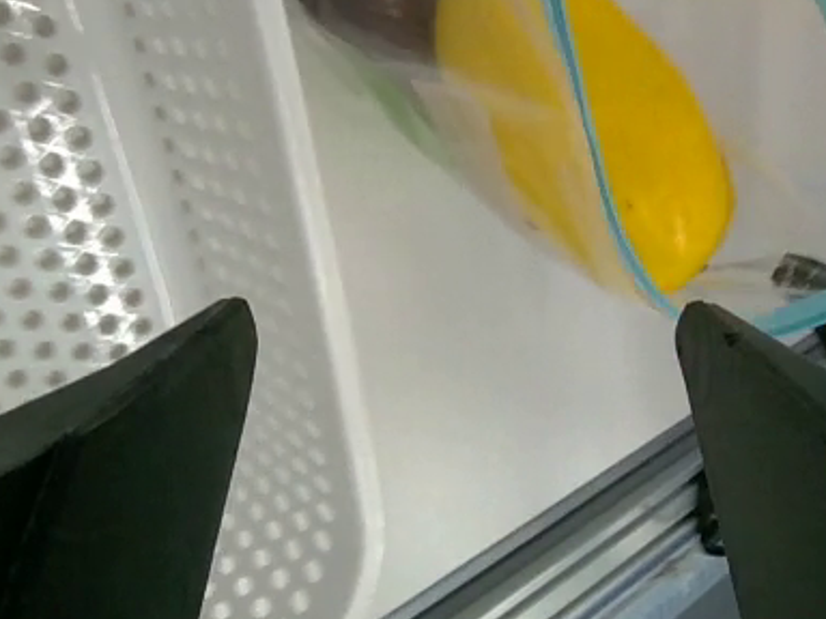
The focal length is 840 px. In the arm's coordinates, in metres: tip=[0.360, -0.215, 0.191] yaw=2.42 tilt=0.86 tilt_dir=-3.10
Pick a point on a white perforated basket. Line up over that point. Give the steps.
White perforated basket: at (52, 155)
Going straight down, the gripper lands at: (143, 142)
Offset right in the picture ≈ -0.026 m
Offset up in the picture ≈ -0.002 m
Picture right, in the arm's axes = (cos(yaw), sin(yaw)) = (cos(2.42), sin(2.42)) = (-0.751, 0.661)
Picture up, in the arm's axes = (-sin(yaw), cos(yaw)) = (-0.661, -0.751)
Move = offset right × picture right + offset up × picture up = -0.026 × (-0.751, 0.661) + (-0.002) × (-0.661, -0.751) = (0.021, -0.016) m
Goal = tip + move = (0.360, -0.215) + (0.021, -0.016) = (0.381, -0.231) m
Distance to move = √(0.021² + (-0.016)²) = 0.026 m
Lined up already (within 0.02 m)? 0.026 ≥ 0.02, so no
